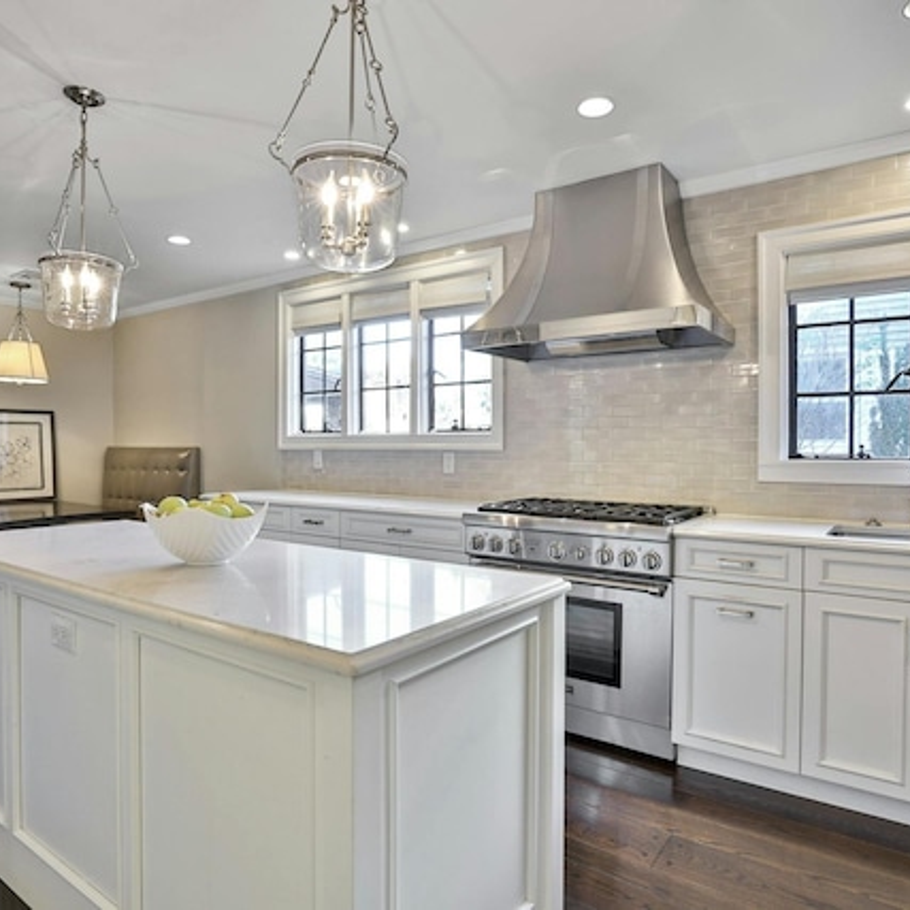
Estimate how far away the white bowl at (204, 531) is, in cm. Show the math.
Endpoints: (144, 518), (265, 517)
Physical span: about 31.9 cm
Span in pixels = sqrt((265 - 144)^2 + (518 - 517)^2) = 121 px
Focal length: about 680 px
Depth = focal length * physical span / span in pixels = 680 * 31.9 / 121 = 179.3 cm
